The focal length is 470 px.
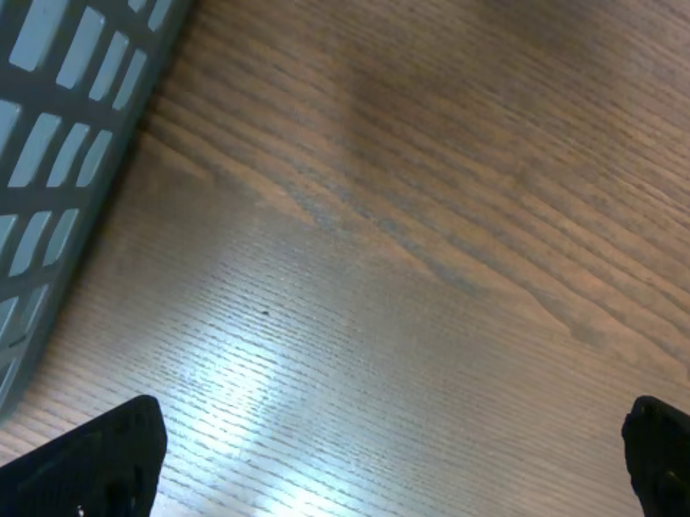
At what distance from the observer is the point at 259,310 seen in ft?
0.869

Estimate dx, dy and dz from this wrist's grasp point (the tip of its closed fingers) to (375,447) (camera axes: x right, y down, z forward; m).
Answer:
(0.010, 0.076, 0.176)

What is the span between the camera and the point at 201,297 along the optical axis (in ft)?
0.868

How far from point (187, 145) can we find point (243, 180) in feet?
0.112

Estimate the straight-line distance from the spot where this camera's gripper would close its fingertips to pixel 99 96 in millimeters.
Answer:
164

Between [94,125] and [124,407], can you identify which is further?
[94,125]

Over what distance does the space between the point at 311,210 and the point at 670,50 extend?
223 mm

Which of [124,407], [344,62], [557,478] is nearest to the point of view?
[124,407]

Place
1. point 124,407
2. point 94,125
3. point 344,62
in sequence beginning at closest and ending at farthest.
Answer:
point 124,407 → point 94,125 → point 344,62

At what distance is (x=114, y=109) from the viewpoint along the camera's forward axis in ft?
0.659

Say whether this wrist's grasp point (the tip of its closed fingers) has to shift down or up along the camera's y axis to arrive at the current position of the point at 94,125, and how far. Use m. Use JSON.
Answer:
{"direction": "up", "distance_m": 0.086}

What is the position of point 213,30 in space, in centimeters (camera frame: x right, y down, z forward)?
(-6.8, -11.9, 25.1)

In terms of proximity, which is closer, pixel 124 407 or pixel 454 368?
pixel 124 407

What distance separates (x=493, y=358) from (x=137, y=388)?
0.202 m

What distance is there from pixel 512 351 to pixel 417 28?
0.189 m

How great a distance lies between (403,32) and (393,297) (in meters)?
0.145

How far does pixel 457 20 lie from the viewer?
24.8 centimetres

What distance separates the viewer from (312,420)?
27.0cm

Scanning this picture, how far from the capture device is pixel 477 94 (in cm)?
25.1

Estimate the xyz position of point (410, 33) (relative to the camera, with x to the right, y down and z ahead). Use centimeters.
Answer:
(3.5, -12.1, 24.9)

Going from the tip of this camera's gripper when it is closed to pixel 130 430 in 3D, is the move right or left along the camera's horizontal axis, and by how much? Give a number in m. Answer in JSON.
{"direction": "left", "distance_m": 0.048}

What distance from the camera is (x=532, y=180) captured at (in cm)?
25.5

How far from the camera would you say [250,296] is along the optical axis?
264 millimetres

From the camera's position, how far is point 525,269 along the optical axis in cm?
26.0

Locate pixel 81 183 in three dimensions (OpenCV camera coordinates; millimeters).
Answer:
(-109, -31, 204)

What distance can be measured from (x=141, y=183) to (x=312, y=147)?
93mm
